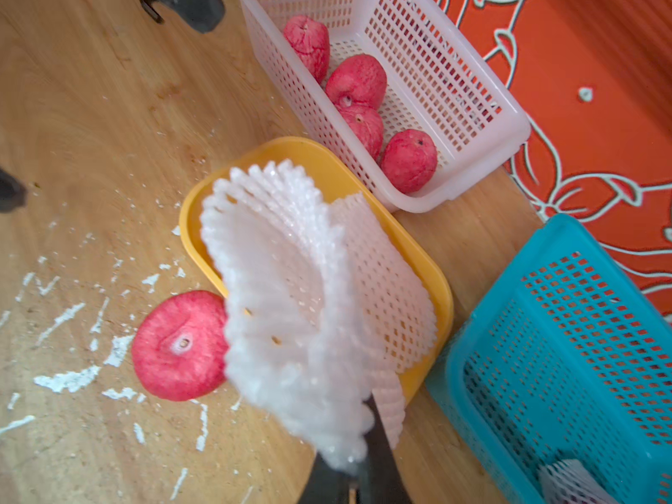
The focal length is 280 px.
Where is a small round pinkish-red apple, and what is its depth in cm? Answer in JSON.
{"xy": [409, 156], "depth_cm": 33.9}
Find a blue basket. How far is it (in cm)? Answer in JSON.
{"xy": [567, 374], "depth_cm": 37.5}
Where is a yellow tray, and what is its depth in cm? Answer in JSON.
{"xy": [347, 182], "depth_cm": 30.1}
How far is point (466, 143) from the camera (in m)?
0.439
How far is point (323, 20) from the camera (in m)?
0.443
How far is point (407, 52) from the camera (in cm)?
45.5
